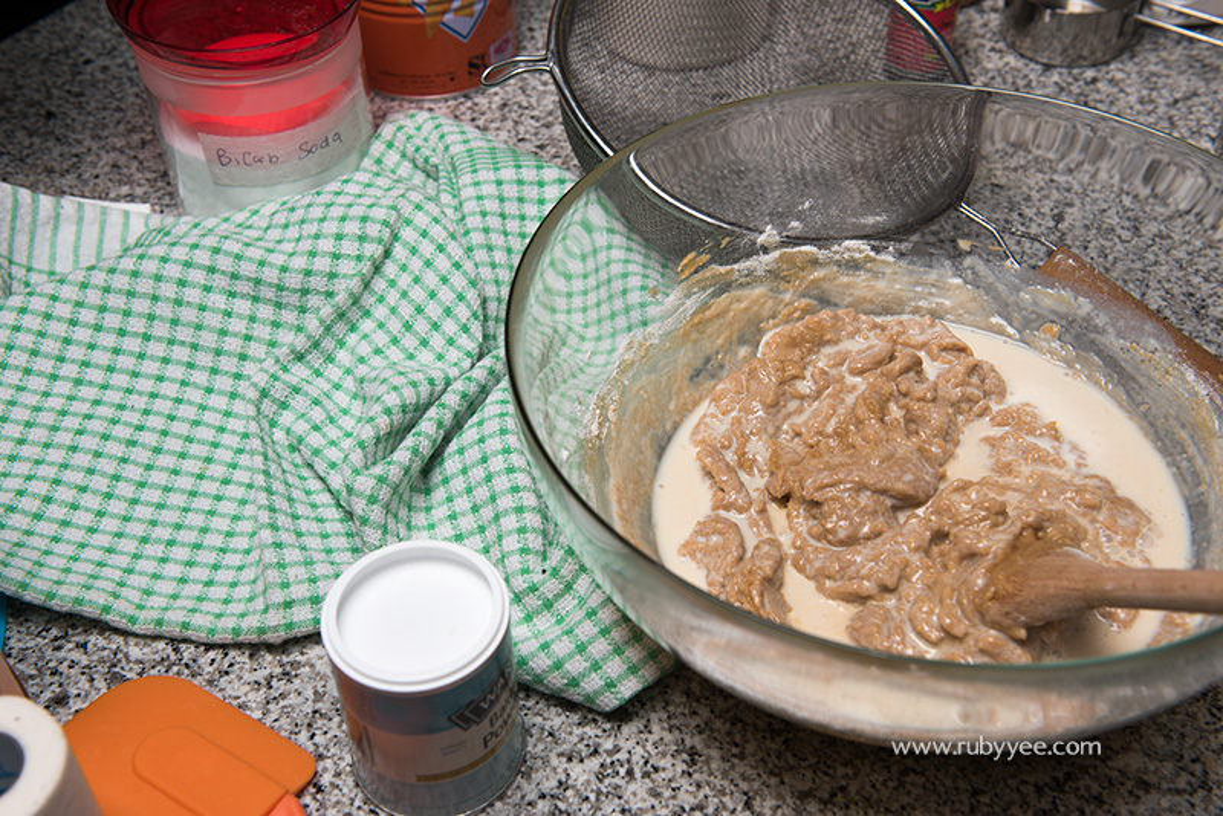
The estimated depth of the handwritten label at (286, 150) from the camera is 0.798 m.
Depth-wise, of the can label at (437, 732) and point (303, 11), the nearer is the can label at (437, 732).
The camera sees point (846, 49) at a depth of 0.921 m.
The depth of the container lid at (415, 616) is 0.590 m.
The batter in bowl at (910, 488) has a depth from the camera of 0.674 m.
The distance from the camera to point (410, 641) is 0.582 m.
